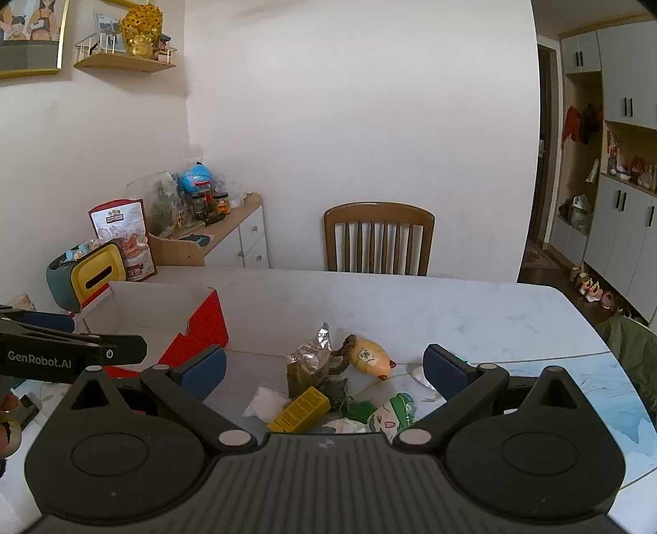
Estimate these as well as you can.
Input: From where this photo was taken, how far away is the spot at pixel [510, 160]?
Output: Depth: 111.8 centimetres.
Input: From where this photo was taken, how far away is the spot at pixel [267, 225]?
Output: Depth: 141.1 centimetres.
Input: From where this photo was taken, how far away is the spot at pixel [340, 34]?
Output: Depth: 97.8 centimetres.
Input: From where this photo was taken, how far away is the spot at pixel [355, 79]?
Output: Depth: 106.7 centimetres.
